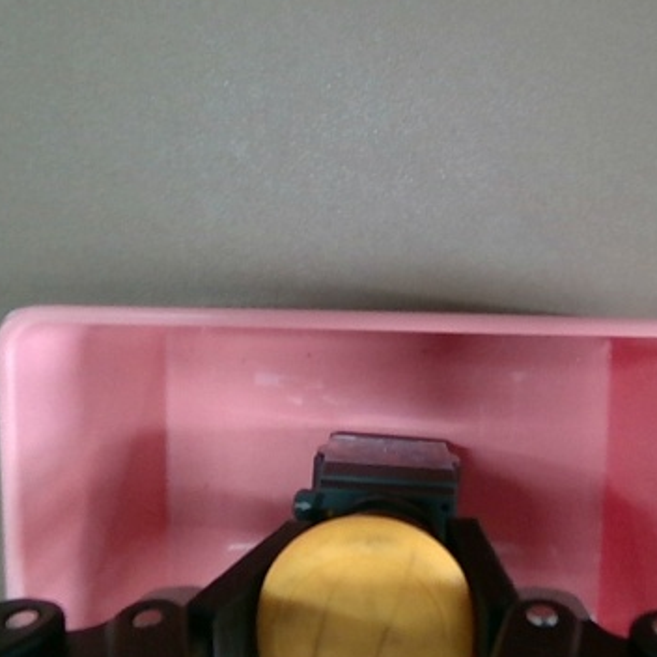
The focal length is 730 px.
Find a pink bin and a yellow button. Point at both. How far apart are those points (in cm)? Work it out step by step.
Pink bin: pixel (163, 432), depth: about 20.4 cm
Yellow button: pixel (363, 611), depth: about 12.5 cm
Gap across the image: about 6.6 cm
Depth gap = 20.4 - 12.5 = 7.9 cm
Total distance = sqrt(gap across the image^2 + depth gap^2) = sqrt(6.6^2 + 7.9^2) = 10.3 cm
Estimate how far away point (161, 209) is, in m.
0.202
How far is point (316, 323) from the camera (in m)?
0.151
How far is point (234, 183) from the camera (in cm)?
20.2
